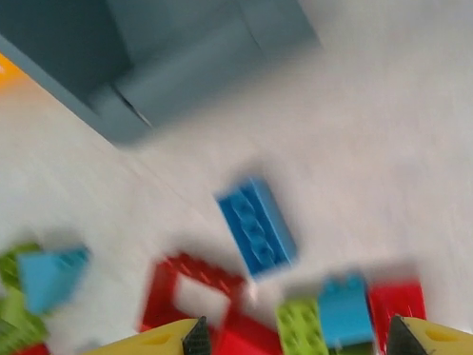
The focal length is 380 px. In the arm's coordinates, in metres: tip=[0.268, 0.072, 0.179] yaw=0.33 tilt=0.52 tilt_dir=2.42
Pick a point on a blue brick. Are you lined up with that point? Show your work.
Blue brick: at (254, 219)
Spot straight below the gripper: (364, 245)
Offset right in the picture: about -0.072 m
Offset up in the picture: about 0.018 m
Picture right, in the arm's axes = (cos(yaw), sin(yaw)) = (cos(0.33), sin(0.33)) = (0.946, 0.324)
Picture up, in the arm's axes = (-sin(yaw), cos(yaw)) = (-0.324, 0.946)
Move = offset right * picture right + offset up * picture up = -0.072 * (0.946, 0.324) + 0.018 * (-0.324, 0.946) = (-0.074, -0.006) m
Target = tip + move = (0.268, 0.072) + (-0.074, -0.006) = (0.194, 0.066) m
Distance to move = sqrt((-0.074)^2 + (-0.006)^2) = 0.074 m
Lined up (within 0.02 m)? 0.074 >= 0.02, so no
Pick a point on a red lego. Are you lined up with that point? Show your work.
Red lego: at (246, 354)
Spot straight below the gripper: (364, 245)
Offset right in the picture: about -0.076 m
Offset up in the picture: about -0.072 m
Picture right, in the arm's axes = (cos(yaw), sin(yaw)) = (cos(0.33), sin(0.33)) = (0.946, 0.324)
Picture up, in the arm's axes = (-sin(yaw), cos(yaw)) = (-0.324, 0.946)
Move = offset right * picture right + offset up * picture up = -0.076 * (0.946, 0.324) + (-0.072) * (-0.324, 0.946) = (-0.049, -0.093) m
Target = tip + move = (0.268, 0.072) + (-0.049, -0.093) = (0.219, -0.021) m
Distance to move = sqrt((-0.049)^2 + (-0.093)^2) = 0.105 m
Lined up (within 0.02 m)? 0.105 >= 0.02, so no
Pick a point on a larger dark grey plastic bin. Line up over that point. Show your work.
Larger dark grey plastic bin: at (131, 45)
Spot straight below the gripper: (364, 245)
Offset right in the picture: about -0.182 m
Offset up in the picture: about 0.156 m
Picture right, in the arm's axes = (cos(yaw), sin(yaw)) = (cos(0.33), sin(0.33)) = (0.946, 0.324)
Picture up, in the arm's axes = (-sin(yaw), cos(yaw)) = (-0.324, 0.946)
Move = offset right * picture right + offset up * picture up = -0.182 * (0.946, 0.324) + 0.156 * (-0.324, 0.946) = (-0.223, 0.089) m
Target = tip + move = (0.268, 0.072) + (-0.223, 0.089) = (0.045, 0.161) m
Distance to move = sqrt((-0.223)^2 + 0.089^2) = 0.240 m
Lined up before moving (within 0.02 m)? 0.240 >= 0.02, so no
